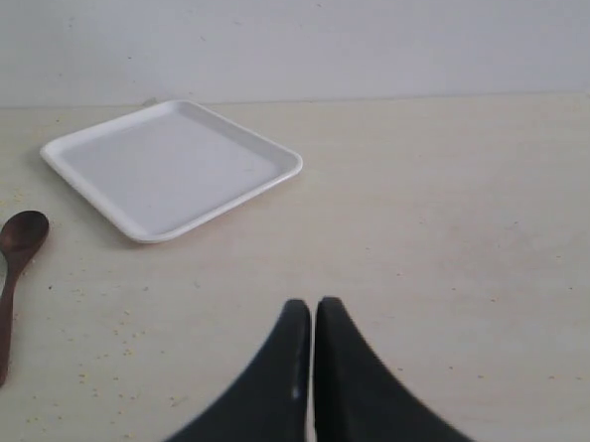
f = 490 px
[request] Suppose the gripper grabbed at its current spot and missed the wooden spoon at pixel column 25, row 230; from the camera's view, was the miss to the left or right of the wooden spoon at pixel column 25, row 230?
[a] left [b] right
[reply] b
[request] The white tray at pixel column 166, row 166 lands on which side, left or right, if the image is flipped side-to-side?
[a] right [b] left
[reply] a
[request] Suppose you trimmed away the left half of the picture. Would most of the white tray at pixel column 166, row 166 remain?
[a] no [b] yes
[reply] a
